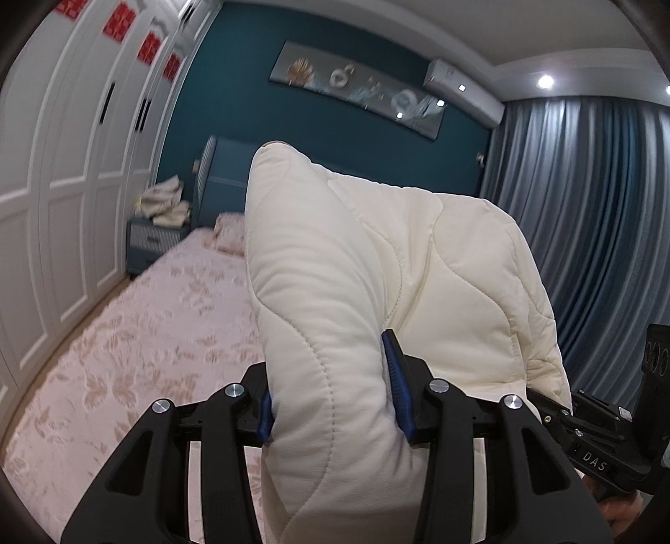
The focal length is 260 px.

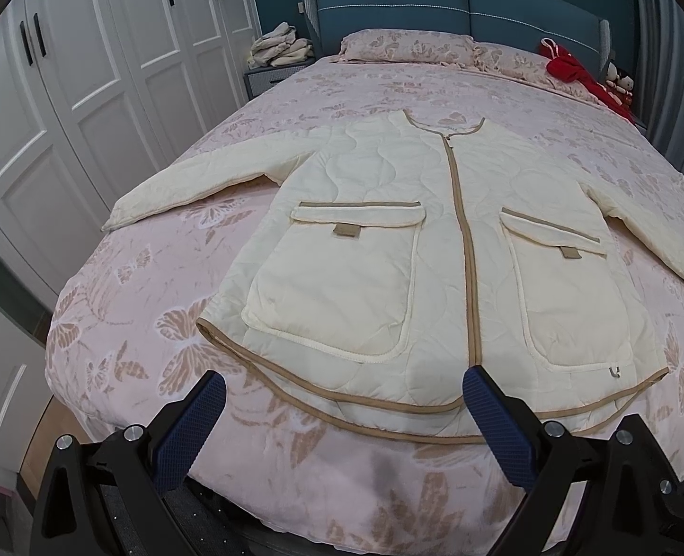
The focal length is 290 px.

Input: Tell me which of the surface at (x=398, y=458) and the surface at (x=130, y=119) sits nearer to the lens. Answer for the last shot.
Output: surface at (x=398, y=458)
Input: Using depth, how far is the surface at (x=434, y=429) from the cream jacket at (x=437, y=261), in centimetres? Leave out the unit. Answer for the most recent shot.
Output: 16
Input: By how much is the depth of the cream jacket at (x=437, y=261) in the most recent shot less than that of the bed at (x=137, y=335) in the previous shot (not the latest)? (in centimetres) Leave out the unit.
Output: 22
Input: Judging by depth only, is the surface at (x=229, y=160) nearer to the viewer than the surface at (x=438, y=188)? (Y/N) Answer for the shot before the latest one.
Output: Y
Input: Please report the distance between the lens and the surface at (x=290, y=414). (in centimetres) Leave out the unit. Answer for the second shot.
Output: 22
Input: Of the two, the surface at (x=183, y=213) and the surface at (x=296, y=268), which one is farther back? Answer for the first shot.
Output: surface at (x=183, y=213)
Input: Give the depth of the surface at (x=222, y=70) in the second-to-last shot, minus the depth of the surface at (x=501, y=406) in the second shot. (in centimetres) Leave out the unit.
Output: 128
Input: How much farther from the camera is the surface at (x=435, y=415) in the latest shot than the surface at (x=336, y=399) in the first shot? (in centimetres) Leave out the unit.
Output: 12
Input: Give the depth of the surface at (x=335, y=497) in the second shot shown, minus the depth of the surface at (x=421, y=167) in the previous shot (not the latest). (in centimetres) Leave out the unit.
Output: -177
